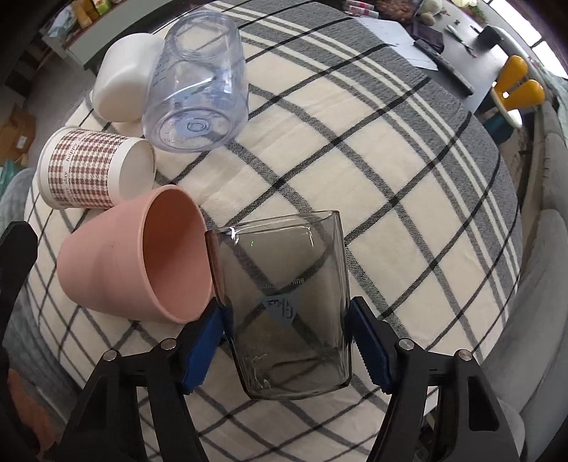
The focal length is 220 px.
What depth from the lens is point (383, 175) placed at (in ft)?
0.48

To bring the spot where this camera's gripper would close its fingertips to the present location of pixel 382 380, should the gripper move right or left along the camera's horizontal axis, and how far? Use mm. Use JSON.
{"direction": "right", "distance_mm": 34}

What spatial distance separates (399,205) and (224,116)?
0.13 metres

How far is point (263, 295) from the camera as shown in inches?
3.74

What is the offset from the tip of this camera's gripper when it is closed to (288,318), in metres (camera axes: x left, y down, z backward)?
(0.001, -0.003, 0.034)

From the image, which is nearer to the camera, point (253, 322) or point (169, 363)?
point (169, 363)

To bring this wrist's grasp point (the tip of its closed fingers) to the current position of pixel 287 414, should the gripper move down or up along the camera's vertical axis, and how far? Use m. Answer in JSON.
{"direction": "down", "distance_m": 0.105}

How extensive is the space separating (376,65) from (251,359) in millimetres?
257

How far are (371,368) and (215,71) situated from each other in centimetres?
16.3

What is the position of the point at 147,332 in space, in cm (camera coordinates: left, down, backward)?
(11.3, 7.2, -14.1)

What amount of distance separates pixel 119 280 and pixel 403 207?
7.11 inches

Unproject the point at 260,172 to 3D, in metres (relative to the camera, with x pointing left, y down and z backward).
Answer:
(0.019, -0.050, -0.145)

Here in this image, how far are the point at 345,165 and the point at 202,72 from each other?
113 mm

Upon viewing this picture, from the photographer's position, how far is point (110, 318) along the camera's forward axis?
14.0cm

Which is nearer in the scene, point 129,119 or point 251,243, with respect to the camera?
point 251,243

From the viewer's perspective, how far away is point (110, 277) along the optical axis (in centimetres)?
7.6

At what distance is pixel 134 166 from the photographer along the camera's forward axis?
111 millimetres

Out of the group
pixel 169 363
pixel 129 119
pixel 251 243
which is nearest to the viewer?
pixel 169 363

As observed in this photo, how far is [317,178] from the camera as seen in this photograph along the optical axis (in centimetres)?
14.5

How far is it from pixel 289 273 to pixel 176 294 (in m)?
0.08

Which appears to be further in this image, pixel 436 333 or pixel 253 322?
pixel 436 333

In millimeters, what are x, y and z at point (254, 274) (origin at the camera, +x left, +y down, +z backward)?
(14, 13, -95)

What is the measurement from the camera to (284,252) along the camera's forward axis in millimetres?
95

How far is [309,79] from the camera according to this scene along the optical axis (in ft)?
0.48

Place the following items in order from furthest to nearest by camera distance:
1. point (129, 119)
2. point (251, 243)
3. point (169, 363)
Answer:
point (129, 119) > point (251, 243) > point (169, 363)

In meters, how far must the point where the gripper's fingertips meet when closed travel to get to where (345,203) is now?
0.08

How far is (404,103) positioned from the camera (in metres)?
0.15
